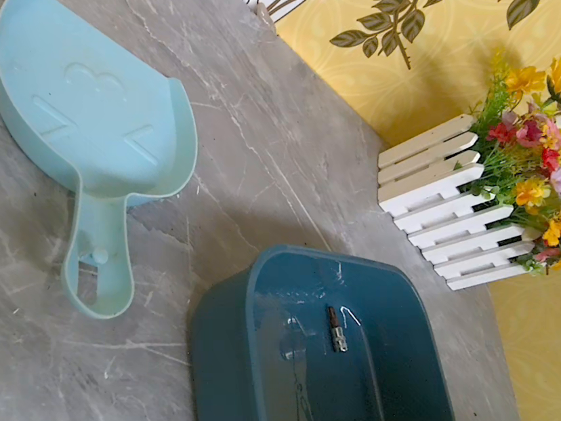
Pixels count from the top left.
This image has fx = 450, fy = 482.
What distance separates the surface at (30, 89) from the camera? Give it in centimetres.

25.1 cm

Depth reading at the surface at (511, 50)? Give it in centimetres.

64.6 cm

please estimate depth for the surface at (140, 293)
Give it in centimetres.

27.3 cm

